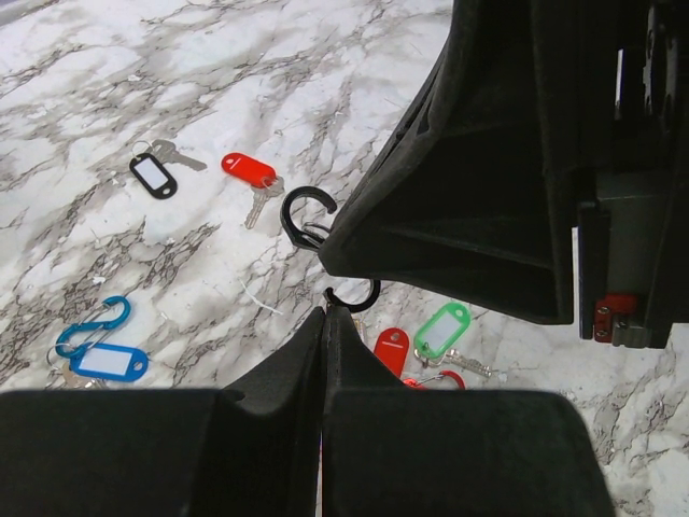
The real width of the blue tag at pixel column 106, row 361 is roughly two centimetres.
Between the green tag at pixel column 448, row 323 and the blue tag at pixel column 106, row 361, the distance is twenty-three centimetres.
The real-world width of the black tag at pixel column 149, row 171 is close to two centimetres.
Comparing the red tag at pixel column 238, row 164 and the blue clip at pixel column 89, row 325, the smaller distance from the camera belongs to the blue clip.
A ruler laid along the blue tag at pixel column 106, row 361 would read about five centimetres.
